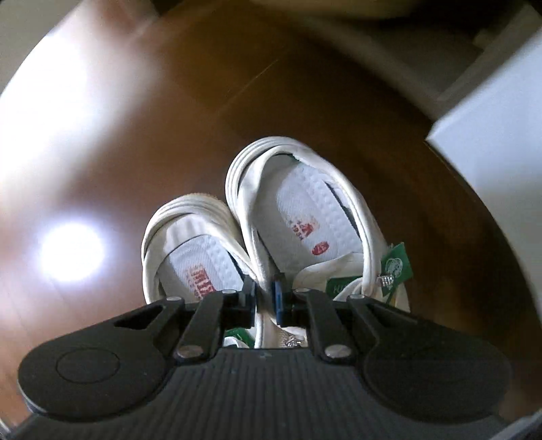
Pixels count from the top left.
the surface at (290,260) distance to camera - 5.2 inches
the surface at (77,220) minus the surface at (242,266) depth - 1.8 inches
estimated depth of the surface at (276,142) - 5.2 inches
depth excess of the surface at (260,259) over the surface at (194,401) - 3.3 inches
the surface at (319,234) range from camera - 5.1 inches
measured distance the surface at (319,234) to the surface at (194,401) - 4.1 inches
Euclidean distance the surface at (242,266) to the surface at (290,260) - 1.0 inches
